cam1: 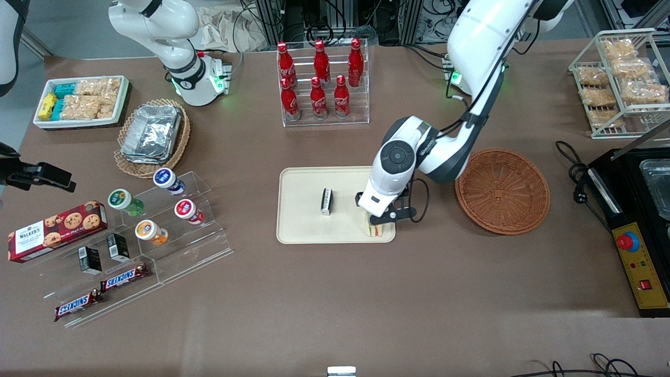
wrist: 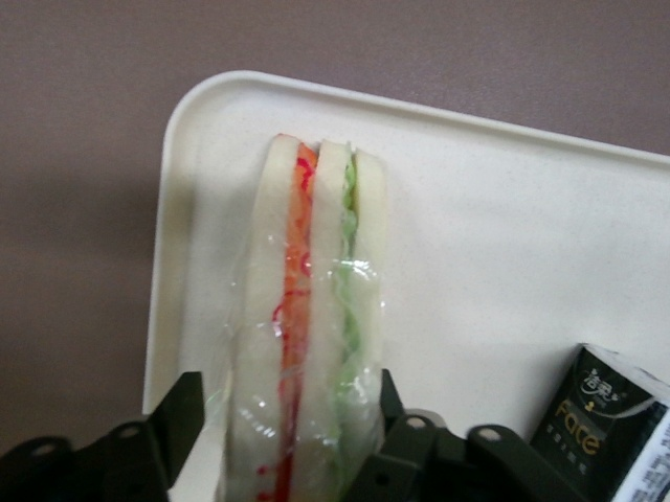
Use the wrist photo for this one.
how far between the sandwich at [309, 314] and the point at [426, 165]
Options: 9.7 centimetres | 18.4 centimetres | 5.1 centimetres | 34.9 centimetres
9.7 centimetres
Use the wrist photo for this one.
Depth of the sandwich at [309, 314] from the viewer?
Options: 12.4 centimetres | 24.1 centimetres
12.4 centimetres
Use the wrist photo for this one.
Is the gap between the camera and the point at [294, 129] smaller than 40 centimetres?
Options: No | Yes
Yes
